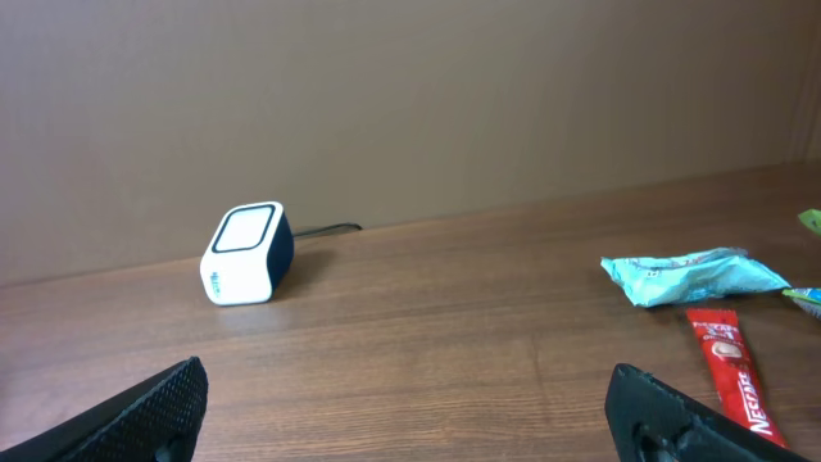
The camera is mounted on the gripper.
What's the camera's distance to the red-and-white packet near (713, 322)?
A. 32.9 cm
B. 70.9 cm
A
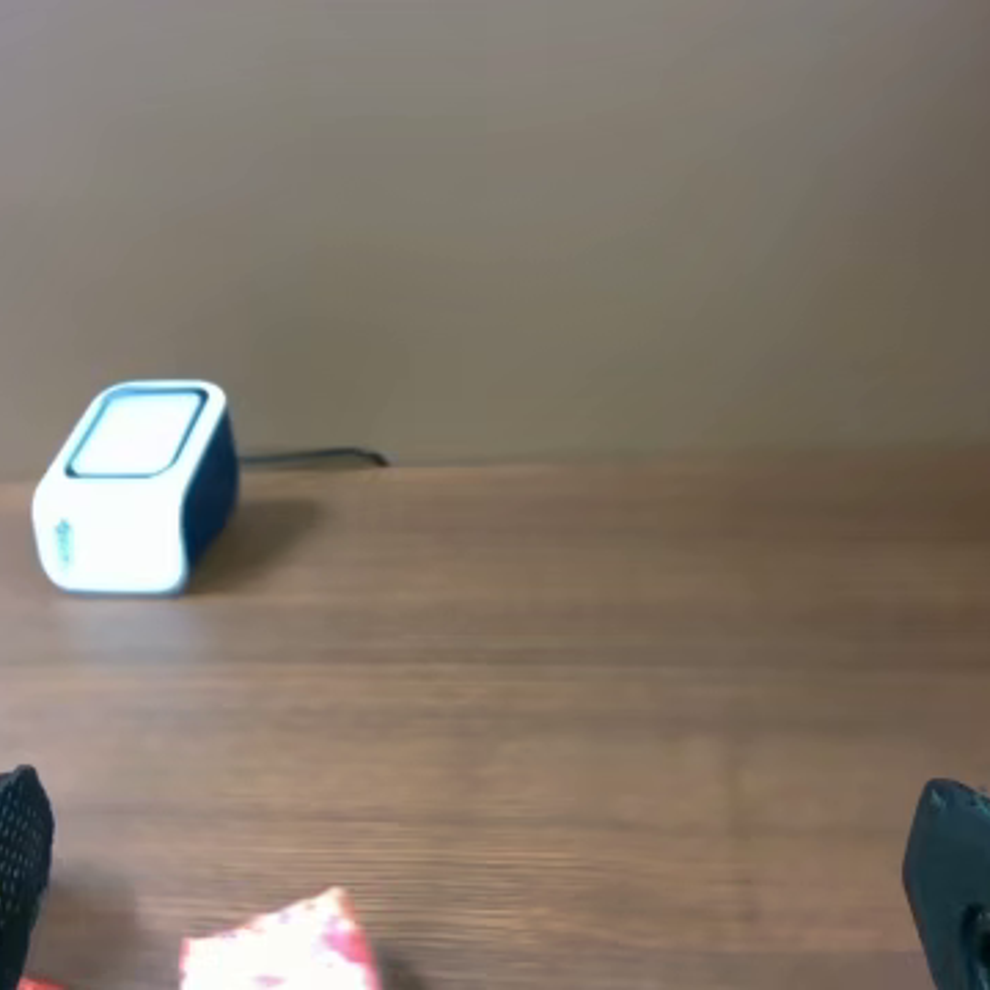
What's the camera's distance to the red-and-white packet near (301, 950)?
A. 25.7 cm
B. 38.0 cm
A
